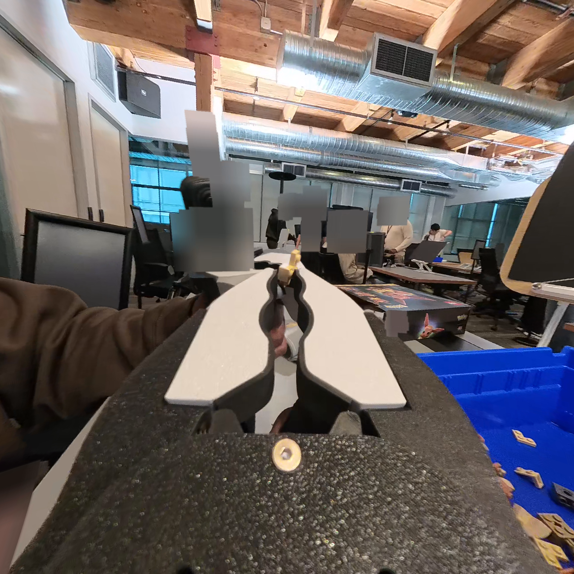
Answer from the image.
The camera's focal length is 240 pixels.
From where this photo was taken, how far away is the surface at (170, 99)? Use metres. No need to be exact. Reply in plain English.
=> The camera is separated from the surface at (170, 99) by 3.79 metres.
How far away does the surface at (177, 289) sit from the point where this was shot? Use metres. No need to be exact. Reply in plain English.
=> The estimated depth of the surface at (177, 289) from the camera is 1.28 metres.
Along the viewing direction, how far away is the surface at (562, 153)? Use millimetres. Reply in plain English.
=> The surface at (562, 153) is at a depth of 4309 millimetres.
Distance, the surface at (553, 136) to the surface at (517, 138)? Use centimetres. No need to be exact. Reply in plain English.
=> A straight line from the surface at (553, 136) to the surface at (517, 138) would be 146 centimetres long.
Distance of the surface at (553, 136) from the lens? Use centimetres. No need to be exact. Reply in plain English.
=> The estimated depth of the surface at (553, 136) from the camera is 317 centimetres.
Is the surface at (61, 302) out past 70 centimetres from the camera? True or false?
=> false
